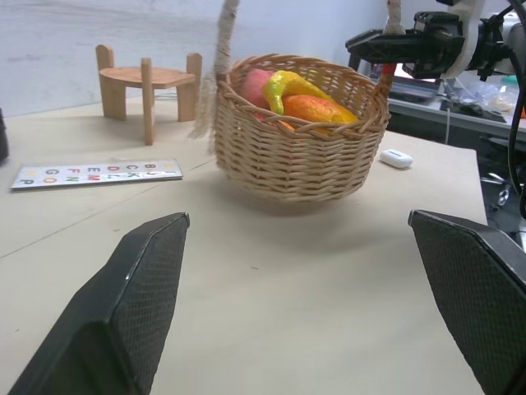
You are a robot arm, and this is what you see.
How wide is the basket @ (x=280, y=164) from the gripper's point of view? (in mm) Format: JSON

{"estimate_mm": 186}

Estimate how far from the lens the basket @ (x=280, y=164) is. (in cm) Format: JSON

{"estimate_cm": 32.8}

